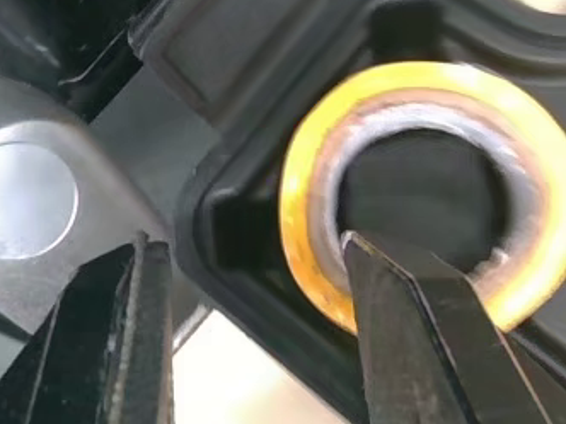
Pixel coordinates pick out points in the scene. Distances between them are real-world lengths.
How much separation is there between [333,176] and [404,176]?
0.01 m

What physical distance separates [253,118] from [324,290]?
0.03 meters

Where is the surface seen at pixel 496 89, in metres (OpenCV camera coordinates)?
(0.034, -0.020, 0.112)

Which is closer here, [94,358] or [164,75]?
[94,358]

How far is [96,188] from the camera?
0.28 metres

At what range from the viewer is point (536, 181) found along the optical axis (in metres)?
0.11

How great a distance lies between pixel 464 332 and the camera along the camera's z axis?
0.07 metres

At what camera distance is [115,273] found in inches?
3.26

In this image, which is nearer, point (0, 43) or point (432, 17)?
point (432, 17)

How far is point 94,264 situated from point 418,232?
2.24 inches

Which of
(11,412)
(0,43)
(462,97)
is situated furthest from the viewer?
(0,43)

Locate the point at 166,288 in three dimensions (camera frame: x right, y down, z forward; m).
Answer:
(-0.015, 0.010, 0.084)

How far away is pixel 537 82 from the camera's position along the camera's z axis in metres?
0.12

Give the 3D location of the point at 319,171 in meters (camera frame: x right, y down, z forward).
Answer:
(0.006, -0.007, 0.114)

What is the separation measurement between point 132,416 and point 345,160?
0.06 meters

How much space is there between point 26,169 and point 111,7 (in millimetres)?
74

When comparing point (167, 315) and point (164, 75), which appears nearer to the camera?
point (167, 315)

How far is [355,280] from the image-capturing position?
99mm

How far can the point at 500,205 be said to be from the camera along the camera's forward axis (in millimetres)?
116

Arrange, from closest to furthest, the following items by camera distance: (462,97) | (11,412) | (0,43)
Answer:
(11,412)
(462,97)
(0,43)

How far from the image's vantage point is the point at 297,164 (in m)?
0.11

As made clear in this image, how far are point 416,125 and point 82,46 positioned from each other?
0.643 feet

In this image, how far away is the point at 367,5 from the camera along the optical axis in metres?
0.12
